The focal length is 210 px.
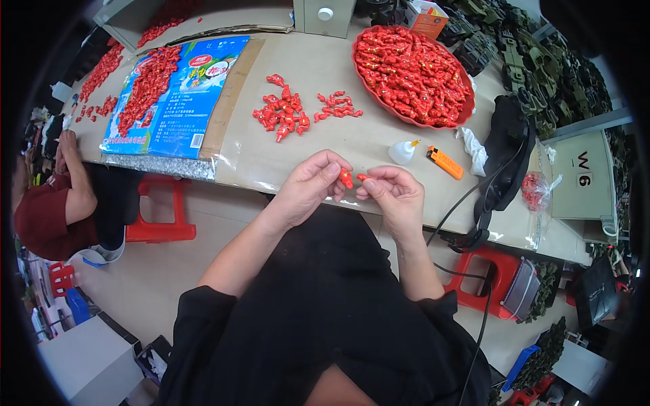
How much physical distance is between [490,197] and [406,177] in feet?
0.750

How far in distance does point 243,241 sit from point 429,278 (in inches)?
11.65

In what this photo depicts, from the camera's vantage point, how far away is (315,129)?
306 mm

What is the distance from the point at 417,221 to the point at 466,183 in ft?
0.587

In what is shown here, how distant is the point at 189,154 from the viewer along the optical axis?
29.0 centimetres

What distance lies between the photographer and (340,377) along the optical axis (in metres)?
0.148

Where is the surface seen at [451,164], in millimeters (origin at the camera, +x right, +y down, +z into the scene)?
(216, -98, 310)

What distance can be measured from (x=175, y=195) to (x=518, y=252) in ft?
5.775

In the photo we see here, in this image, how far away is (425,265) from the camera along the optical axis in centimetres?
29.7

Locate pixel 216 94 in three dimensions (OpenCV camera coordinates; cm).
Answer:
(-20.8, -23.2, 28.8)

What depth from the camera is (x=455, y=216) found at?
0.331 metres

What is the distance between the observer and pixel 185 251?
45.21 inches

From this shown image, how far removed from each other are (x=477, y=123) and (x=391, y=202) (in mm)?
304

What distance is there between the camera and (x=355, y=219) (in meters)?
0.496

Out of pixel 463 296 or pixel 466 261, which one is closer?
pixel 463 296

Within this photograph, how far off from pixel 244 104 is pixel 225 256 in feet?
0.833

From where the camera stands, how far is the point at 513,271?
660 millimetres

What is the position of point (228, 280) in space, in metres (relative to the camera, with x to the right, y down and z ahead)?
(-0.152, 0.092, 0.281)

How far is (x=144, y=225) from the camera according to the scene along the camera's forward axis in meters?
0.647

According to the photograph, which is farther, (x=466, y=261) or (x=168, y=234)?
(x=466, y=261)
